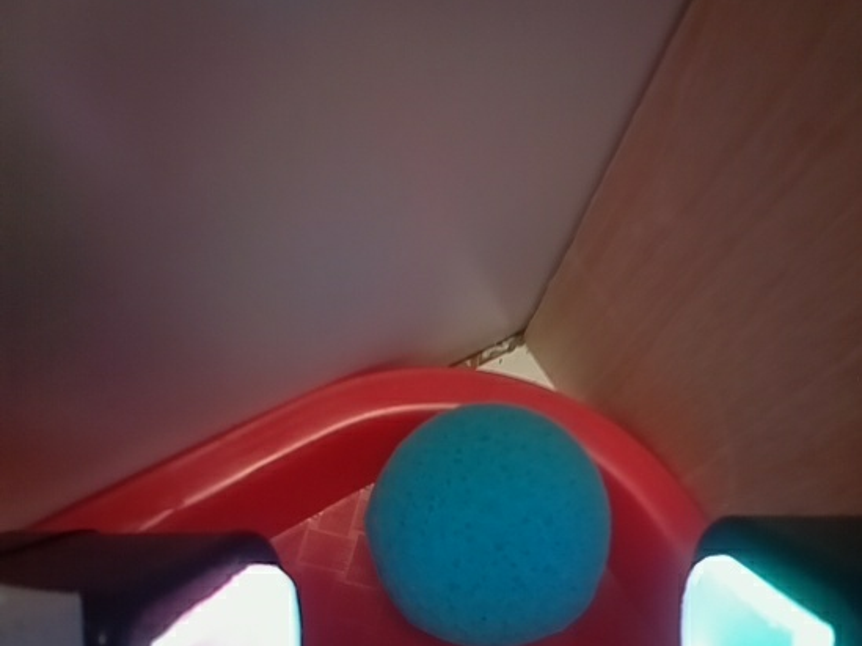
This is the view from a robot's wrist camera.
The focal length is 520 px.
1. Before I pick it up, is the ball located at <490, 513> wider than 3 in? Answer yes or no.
no
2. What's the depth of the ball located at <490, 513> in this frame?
The depth is 8.1 cm.
